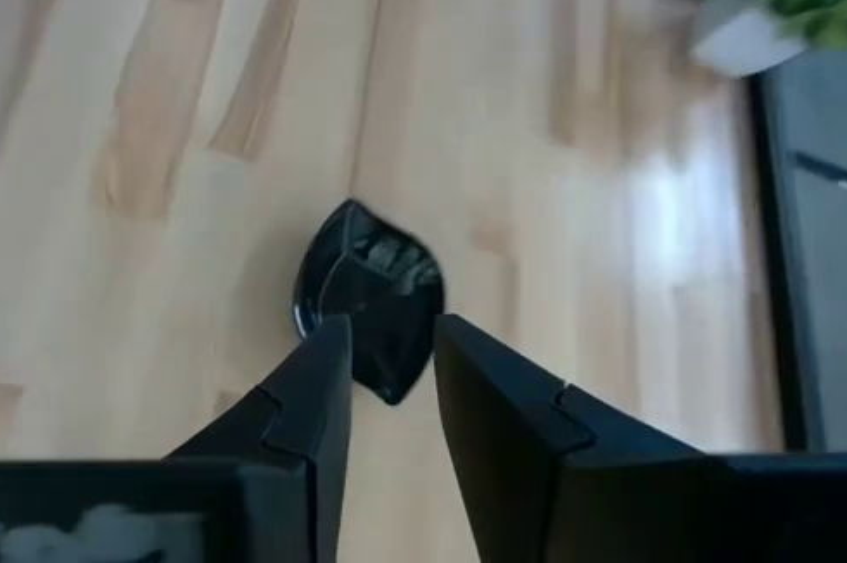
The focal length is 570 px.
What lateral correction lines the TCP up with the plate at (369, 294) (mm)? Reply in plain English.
2 millimeters to the left.
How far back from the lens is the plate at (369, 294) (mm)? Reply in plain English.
About 282 millimeters from the camera.
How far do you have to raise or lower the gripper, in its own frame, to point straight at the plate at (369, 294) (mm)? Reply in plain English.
You'd move 66 millimeters down.
